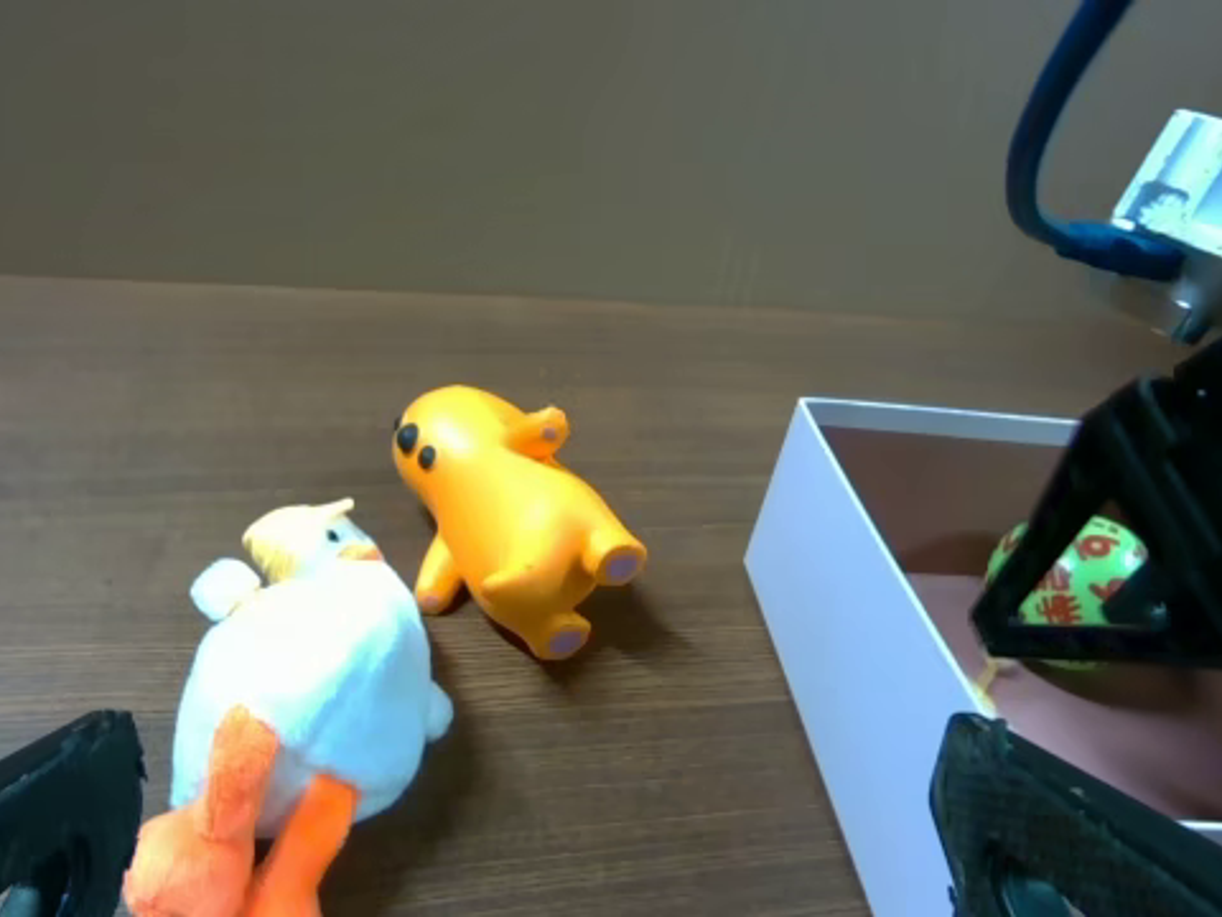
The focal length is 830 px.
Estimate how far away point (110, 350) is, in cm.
49.1
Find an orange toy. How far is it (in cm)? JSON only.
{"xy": [530, 543], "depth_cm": 30.6}
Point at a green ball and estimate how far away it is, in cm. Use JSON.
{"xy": [1103, 556], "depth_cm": 32.3}
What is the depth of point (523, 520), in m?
0.312
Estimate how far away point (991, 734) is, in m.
0.085
